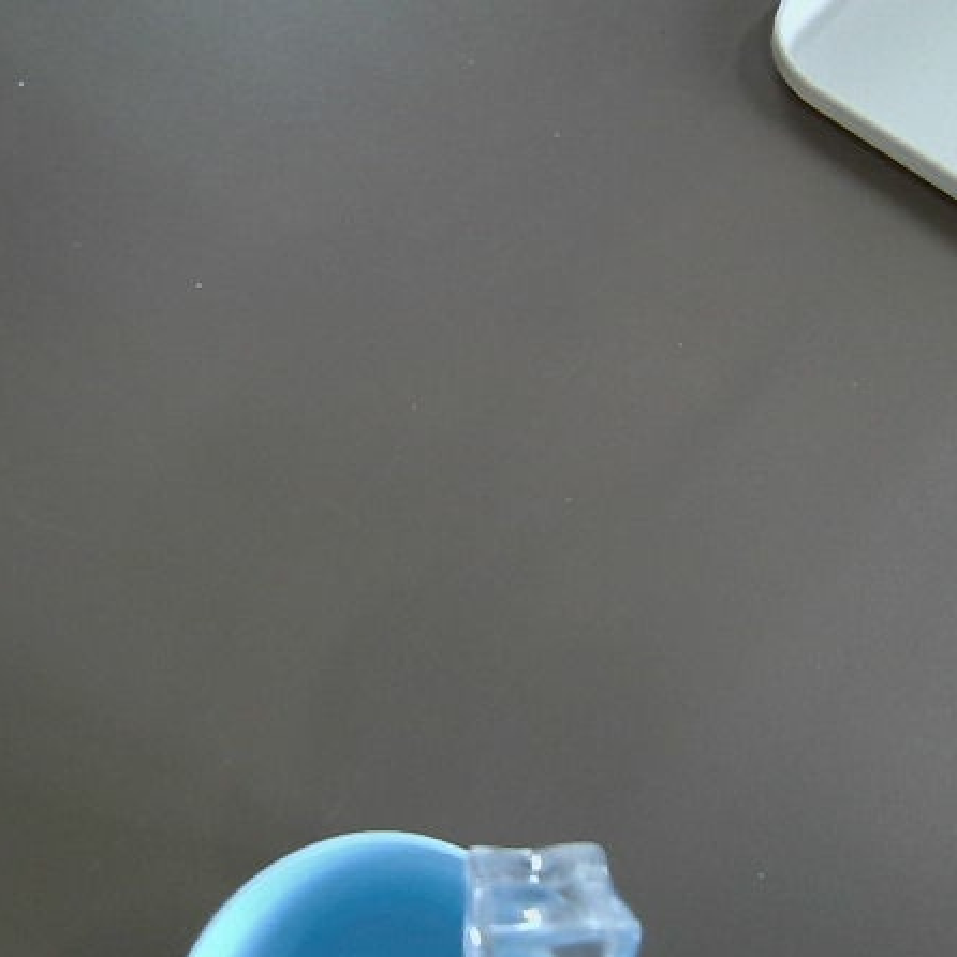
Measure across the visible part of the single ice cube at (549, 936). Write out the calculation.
Real size ≈ 2.5 cm
Edge pixels: (464, 936), (640, 936)
Size in pixels = 640 − 464 = 176 px
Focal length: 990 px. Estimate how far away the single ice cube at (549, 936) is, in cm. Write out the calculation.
Depth = focal length × real size ÷ size in pixels = 990 × 2.5 ÷ 176 = 14.1 cm
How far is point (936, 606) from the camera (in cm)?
29.6
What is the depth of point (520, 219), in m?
0.343
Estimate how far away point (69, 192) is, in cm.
33.9
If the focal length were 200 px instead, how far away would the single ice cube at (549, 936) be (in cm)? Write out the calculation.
Depth = focal length × real size ÷ size in pixels = 200 × 2.5 ÷ 176 = 2.8 cm
